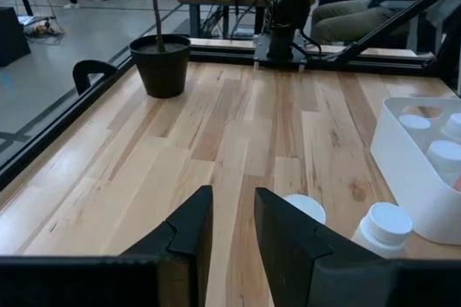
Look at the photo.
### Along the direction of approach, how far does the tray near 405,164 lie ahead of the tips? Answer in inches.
8.4 inches.

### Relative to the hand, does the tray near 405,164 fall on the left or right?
Right.

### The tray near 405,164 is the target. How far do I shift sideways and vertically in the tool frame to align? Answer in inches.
8.7 inches to the right, then 2.8 inches down.

